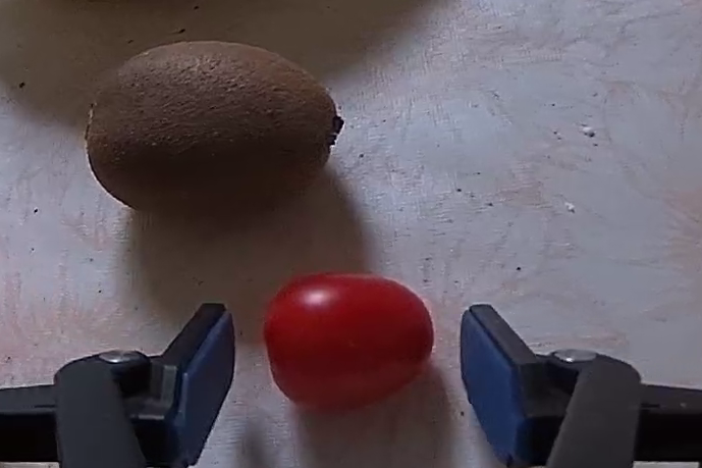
If the camera photo were rotated 180 degrees, which side of the loose kiwi would the red tomato located at (348, 354) appear on: right or left? -> Left
If this photo were flipped vertically, which side of the red tomato located at (348, 354) would the loose kiwi appear on, left or right? -> Left
Once the picture is rotated 180 degrees, which would have the smaller top-origin y pixel value, the red tomato located at (348, 354) or the loose kiwi? -> The red tomato
Reading the image line by line, starting at the top like a page of text, which of the loose kiwi or the red tomato located at (348, 354) comes earlier? -> The loose kiwi
